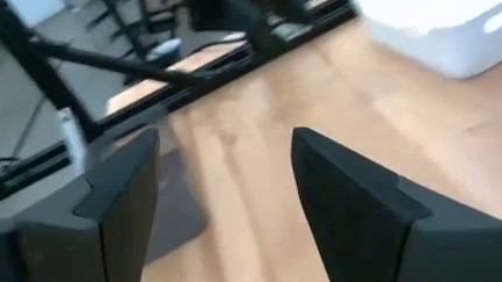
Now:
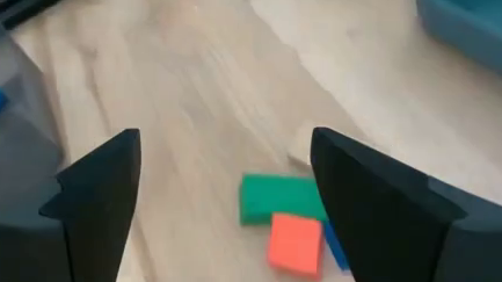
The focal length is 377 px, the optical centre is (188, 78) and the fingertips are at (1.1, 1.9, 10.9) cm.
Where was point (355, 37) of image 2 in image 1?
[476, 134]
